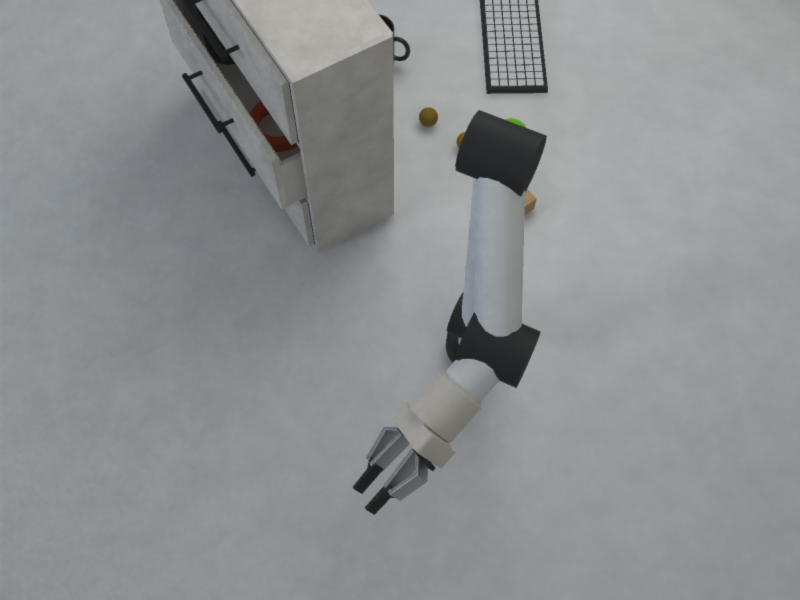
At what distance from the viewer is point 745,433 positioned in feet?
5.361

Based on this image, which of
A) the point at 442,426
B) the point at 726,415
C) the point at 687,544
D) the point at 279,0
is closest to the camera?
the point at 442,426

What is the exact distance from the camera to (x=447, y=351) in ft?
5.529

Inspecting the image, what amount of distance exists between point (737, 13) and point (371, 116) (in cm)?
103.2

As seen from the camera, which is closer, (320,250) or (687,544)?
(687,544)

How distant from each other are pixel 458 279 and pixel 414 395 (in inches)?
9.89

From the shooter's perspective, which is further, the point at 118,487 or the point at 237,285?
the point at 237,285

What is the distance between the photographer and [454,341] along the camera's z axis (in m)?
1.674

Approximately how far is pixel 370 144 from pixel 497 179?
0.543 m

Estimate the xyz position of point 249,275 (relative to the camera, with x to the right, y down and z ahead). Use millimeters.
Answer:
(-288, -47, 1773)

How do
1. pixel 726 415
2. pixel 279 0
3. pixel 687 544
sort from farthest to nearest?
pixel 726 415 > pixel 687 544 > pixel 279 0

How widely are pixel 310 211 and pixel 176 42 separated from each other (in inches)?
17.07

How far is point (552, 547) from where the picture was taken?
1.544 metres

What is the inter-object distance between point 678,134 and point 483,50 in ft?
1.491

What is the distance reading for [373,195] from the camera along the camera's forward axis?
1.733 metres

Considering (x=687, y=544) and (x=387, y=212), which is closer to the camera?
(x=687, y=544)

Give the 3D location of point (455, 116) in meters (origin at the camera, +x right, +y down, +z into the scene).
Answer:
(0.117, -0.385, 1.944)

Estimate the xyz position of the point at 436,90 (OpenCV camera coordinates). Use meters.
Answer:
(0.078, -0.447, 1.975)

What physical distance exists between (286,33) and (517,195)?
50.6cm

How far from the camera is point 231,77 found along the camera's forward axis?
176.4 cm

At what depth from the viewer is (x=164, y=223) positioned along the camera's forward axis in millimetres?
1825

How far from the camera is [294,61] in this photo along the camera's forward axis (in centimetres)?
136.6

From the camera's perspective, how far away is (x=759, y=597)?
4.951ft
